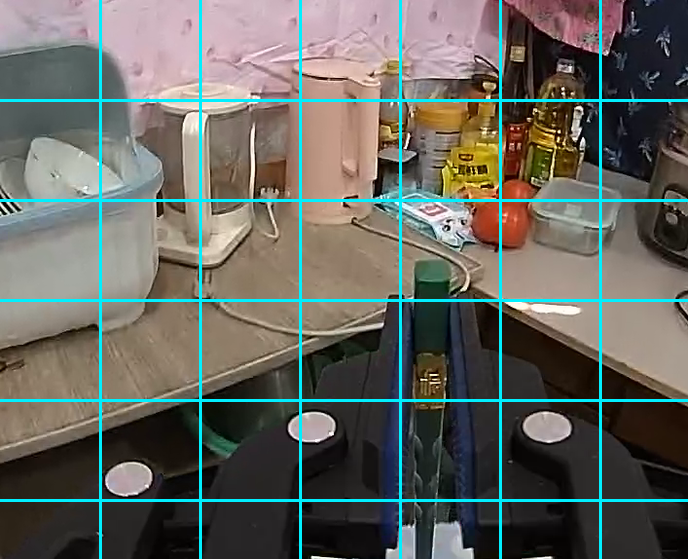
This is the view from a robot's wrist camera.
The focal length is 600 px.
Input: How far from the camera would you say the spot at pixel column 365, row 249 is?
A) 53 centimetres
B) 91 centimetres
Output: B) 91 centimetres
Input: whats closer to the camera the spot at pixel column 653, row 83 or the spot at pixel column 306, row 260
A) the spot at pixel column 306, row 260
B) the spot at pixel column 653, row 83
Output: A) the spot at pixel column 306, row 260
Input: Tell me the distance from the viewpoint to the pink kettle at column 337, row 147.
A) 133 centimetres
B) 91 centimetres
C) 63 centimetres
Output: B) 91 centimetres
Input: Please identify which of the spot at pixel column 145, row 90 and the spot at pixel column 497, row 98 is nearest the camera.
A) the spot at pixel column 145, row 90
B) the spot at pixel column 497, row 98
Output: A) the spot at pixel column 145, row 90
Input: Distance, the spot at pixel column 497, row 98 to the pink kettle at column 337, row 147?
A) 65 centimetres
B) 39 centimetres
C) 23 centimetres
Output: B) 39 centimetres
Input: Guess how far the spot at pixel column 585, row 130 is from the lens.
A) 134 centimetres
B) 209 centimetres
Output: A) 134 centimetres
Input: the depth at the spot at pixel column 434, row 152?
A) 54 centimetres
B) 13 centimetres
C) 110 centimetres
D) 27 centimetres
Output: C) 110 centimetres
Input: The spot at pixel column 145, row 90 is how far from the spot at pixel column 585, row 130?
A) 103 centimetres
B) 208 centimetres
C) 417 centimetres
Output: A) 103 centimetres
